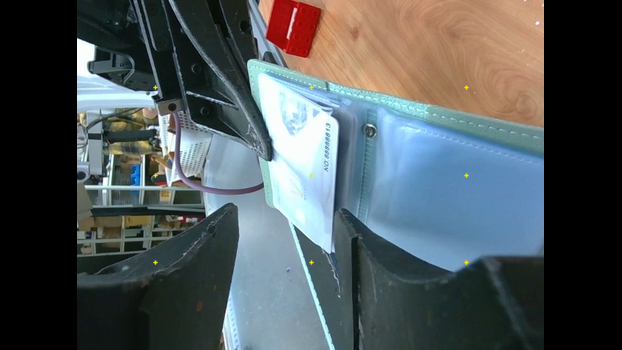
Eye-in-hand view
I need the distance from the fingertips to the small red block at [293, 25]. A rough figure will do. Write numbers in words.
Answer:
Thirty-two centimetres.
